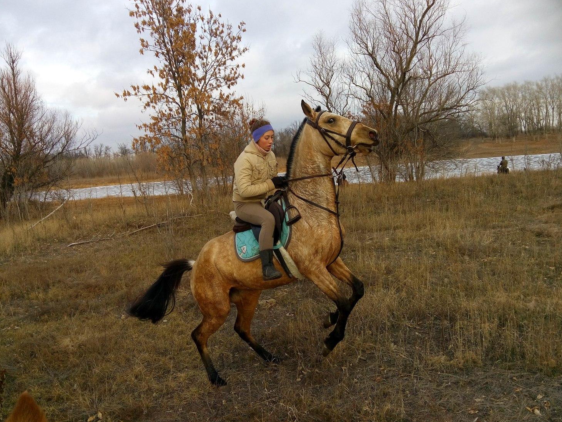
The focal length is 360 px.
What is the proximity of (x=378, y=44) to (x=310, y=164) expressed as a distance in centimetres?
1569

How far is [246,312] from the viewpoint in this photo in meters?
4.34

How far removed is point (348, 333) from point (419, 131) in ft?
49.5

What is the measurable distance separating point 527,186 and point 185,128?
12711 millimetres

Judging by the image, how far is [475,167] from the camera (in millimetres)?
15305

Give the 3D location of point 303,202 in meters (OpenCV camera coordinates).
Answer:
(0.23, -0.08, 3.82)

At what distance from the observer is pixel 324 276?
3579 mm

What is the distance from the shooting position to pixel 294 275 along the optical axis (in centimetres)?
374

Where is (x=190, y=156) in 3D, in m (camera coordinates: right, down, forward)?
(-3.50, -2.11, 14.27)

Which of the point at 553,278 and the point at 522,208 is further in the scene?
the point at 522,208

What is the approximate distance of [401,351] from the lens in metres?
3.98

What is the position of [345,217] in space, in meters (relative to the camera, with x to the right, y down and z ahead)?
(1.91, 0.20, 10.75)

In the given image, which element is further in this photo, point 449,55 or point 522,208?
point 449,55

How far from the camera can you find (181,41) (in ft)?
44.0

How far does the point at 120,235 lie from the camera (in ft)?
39.0

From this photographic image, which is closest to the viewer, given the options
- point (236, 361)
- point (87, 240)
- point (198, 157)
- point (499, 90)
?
point (236, 361)

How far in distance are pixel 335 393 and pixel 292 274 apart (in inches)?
46.8

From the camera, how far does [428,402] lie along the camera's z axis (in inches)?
123

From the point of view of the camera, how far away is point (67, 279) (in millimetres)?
7983

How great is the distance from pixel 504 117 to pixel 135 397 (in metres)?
38.8

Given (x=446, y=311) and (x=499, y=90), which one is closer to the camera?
(x=446, y=311)

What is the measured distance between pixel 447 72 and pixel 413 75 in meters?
1.47

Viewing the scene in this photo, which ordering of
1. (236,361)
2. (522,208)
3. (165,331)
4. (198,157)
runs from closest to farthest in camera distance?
(236,361) → (165,331) → (522,208) → (198,157)
